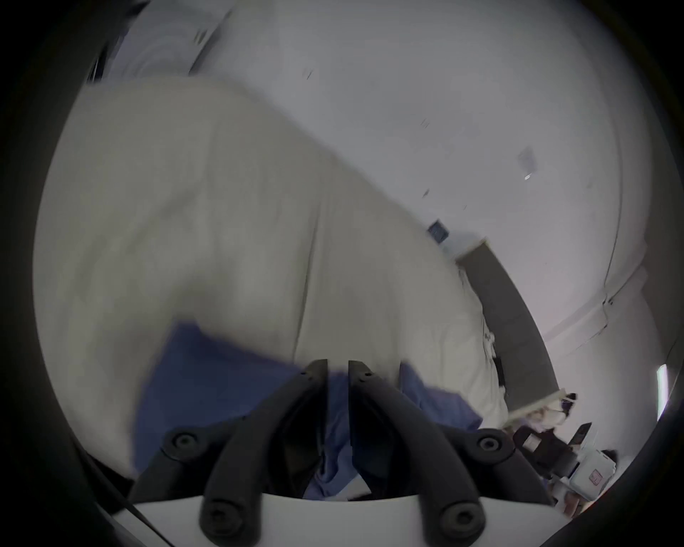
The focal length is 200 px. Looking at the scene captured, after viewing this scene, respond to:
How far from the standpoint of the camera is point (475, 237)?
4.412 feet

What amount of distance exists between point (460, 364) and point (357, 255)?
440 mm

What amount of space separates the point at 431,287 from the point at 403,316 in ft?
0.947

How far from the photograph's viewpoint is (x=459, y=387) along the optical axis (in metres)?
0.414

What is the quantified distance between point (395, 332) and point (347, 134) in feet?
3.349

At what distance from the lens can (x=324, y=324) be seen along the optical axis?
242mm

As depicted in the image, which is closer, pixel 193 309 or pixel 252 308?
pixel 193 309

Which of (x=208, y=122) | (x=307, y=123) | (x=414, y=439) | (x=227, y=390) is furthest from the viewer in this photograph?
(x=307, y=123)

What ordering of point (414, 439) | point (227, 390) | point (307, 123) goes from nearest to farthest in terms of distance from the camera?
point (414, 439)
point (227, 390)
point (307, 123)

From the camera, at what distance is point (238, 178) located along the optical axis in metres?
0.276

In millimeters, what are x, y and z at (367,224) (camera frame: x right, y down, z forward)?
(69, -136, 537)

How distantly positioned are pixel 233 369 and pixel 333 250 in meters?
0.251

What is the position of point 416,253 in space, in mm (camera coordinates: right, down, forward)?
(274, -79, 718)

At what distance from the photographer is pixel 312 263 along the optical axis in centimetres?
29.0

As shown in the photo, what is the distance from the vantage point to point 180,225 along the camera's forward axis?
170 millimetres

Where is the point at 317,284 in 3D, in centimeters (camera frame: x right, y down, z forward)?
(-3.5, 1.4, 27.4)

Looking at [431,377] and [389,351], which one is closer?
[389,351]

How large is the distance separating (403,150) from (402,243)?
2.214ft

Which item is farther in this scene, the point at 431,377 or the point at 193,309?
the point at 431,377

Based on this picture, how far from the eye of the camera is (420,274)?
61.2 centimetres

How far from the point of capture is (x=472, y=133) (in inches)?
32.74

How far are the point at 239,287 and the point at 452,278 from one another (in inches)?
40.45

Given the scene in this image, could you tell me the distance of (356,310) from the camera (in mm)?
301
